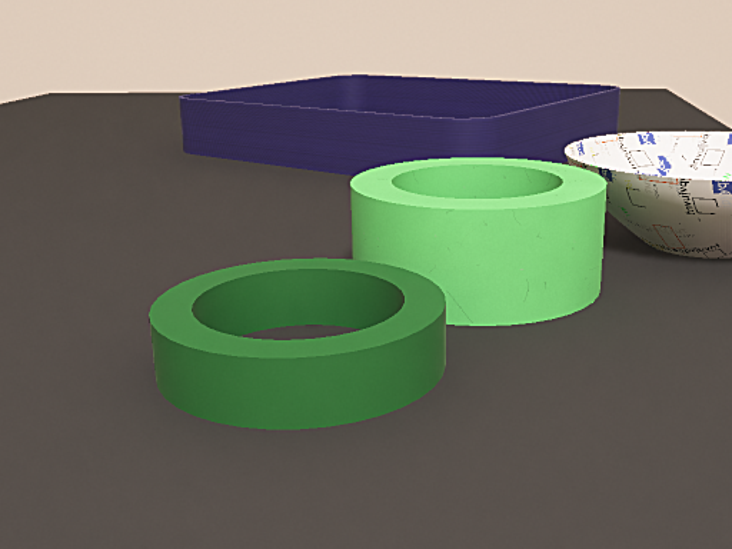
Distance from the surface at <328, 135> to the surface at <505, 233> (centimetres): 34.0
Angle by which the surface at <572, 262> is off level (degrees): 90
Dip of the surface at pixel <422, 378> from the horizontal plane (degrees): 90
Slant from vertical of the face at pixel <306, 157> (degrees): 0
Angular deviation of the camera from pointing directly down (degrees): 72
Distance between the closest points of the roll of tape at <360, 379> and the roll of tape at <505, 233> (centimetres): 0.7
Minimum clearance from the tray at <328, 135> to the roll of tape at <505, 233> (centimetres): 14.8
